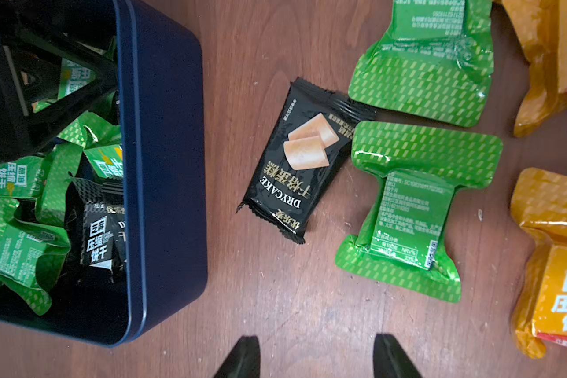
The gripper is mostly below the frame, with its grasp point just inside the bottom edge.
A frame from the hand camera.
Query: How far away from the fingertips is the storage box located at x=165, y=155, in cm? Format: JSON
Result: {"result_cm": 13.5}
